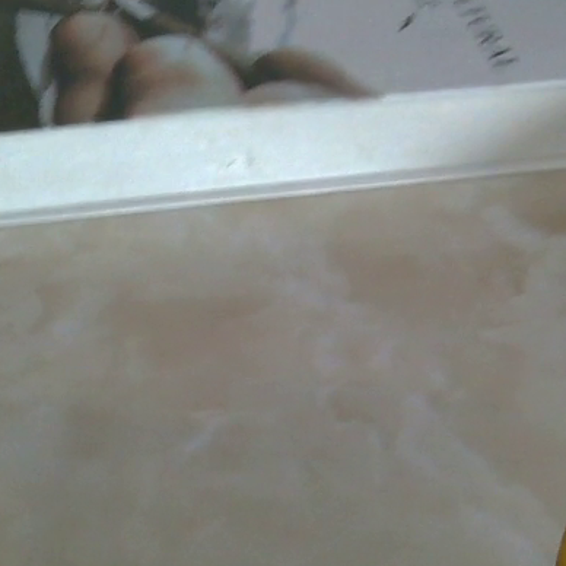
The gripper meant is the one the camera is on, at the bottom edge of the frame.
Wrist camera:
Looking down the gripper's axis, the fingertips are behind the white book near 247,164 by 14 centimeters.
